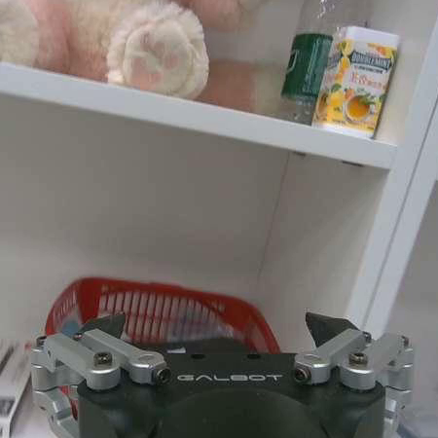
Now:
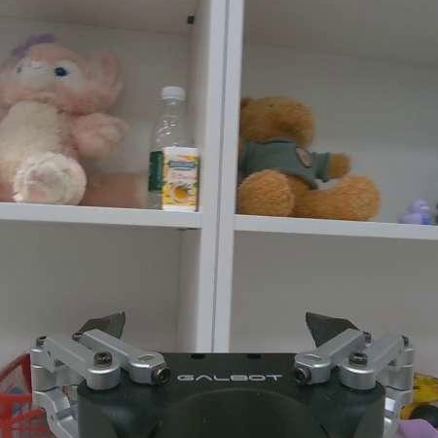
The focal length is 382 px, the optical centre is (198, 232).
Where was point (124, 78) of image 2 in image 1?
out of view
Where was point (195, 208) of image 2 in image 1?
[371, 135]
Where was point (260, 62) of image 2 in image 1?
out of view
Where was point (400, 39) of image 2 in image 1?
out of view
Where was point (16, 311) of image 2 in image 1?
[71, 225]
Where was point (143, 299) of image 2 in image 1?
[227, 233]
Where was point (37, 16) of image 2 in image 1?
out of view
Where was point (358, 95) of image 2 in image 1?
out of view
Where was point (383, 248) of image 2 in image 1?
out of view
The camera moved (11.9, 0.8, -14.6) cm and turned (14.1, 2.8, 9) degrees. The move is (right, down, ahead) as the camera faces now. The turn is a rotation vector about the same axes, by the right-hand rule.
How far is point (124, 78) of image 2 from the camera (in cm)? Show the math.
Same point in image 1: out of view, so can't triangulate
Estimated depth: about 65.0 cm
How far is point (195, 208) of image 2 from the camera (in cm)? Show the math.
Same point in image 1: (371, 135)
Lens distortion: small
With the camera's turn undone = (371, 135) rotated by (-14.1, -2.8, -9) degrees = (334, 209)
Disparity in x = 334 - 195 = 139 px
Pixels from centre = 334 - 198 = 136 px
Depth = (focal length * move right - pixels from centre * move ahead) / disparity = (382 * 11.9 - 136 * (-14.6)) / 139 = (4545.8 - (-1985.6)) / 139 = 6531.4 / 139 = 47.0 cm
